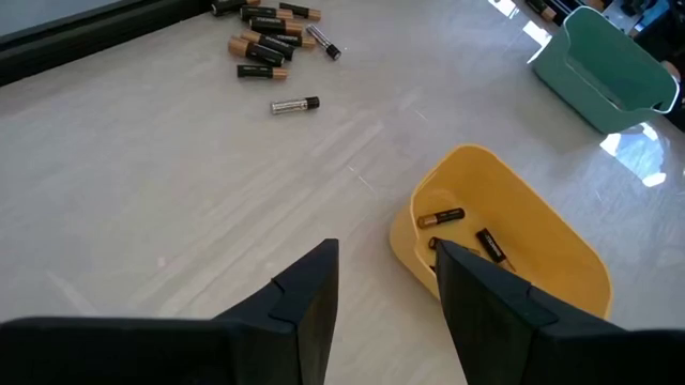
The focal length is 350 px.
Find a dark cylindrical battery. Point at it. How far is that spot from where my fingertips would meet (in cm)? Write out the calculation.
Where the fingertips would meet: at (377, 256), depth ≈ 11.0 cm
Dark cylindrical battery: at (243, 48), depth ≈ 30.4 cm
Ahead = object depth - fingertip depth = 30.4 - 11.0 = 19.4 cm
Right of the fingertips ≈ -10.0 cm
Down from the fingertips ≈ -14.9 cm
Distance = sqrt(ahead^2 + right^2 + down^2) = sqrt(19.4^2 + (-10.0)^2 + (-14.9)^2) = 26.4 cm
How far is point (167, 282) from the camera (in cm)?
21.9
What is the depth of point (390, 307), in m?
0.256
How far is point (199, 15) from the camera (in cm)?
31.7
